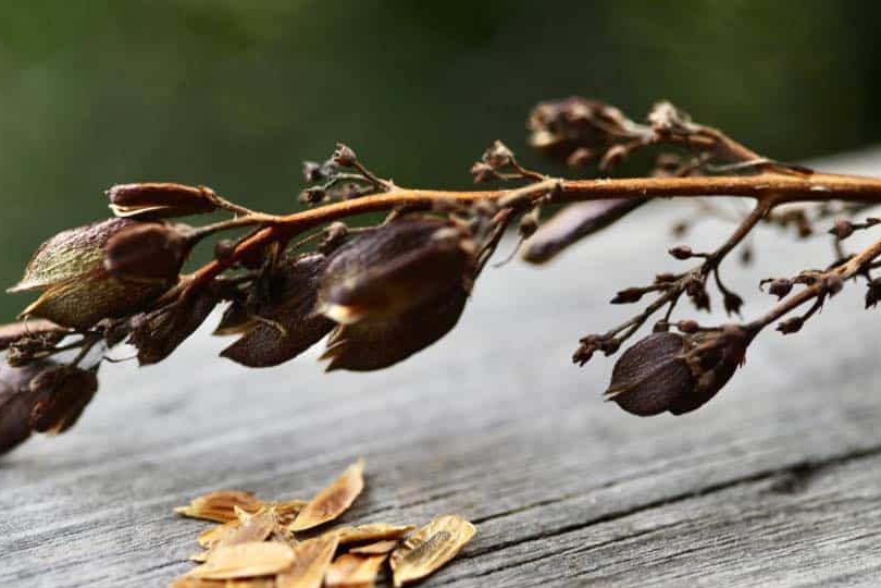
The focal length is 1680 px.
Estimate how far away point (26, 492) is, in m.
0.16
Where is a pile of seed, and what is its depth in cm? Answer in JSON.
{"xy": [315, 560], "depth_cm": 13.9}
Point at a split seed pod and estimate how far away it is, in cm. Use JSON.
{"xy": [15, 406], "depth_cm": 16.2}
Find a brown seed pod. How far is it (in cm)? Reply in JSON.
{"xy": [91, 276], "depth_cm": 14.4}
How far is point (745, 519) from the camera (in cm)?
15.2
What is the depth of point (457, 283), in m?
0.14
